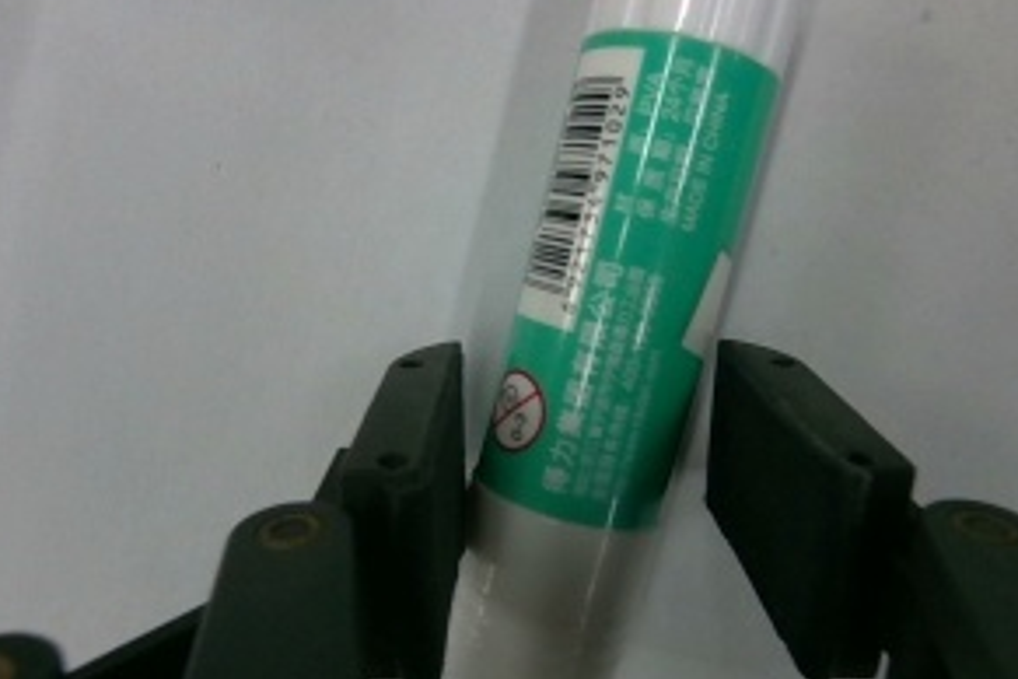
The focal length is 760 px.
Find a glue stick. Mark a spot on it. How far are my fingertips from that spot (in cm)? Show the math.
Where the fingertips would meet: at (592, 401), depth ≈ 11.4 cm
Glue stick: at (694, 12), depth ≈ 8.2 cm
Ahead = object depth - fingertip depth = 8.2 - 11.4 = -3.2 cm
Right of the fingertips ≈ 0.9 cm
Down from the fingertips ≈ -4.4 cm
Straight-line distance = sqrt(ahead^2 + right^2 + down^2) = sqrt((-3.2)^2 + 0.9^2 + (-4.4)^2) = 5.5 cm
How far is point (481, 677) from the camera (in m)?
0.096
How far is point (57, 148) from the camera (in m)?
0.117
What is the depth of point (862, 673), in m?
0.073
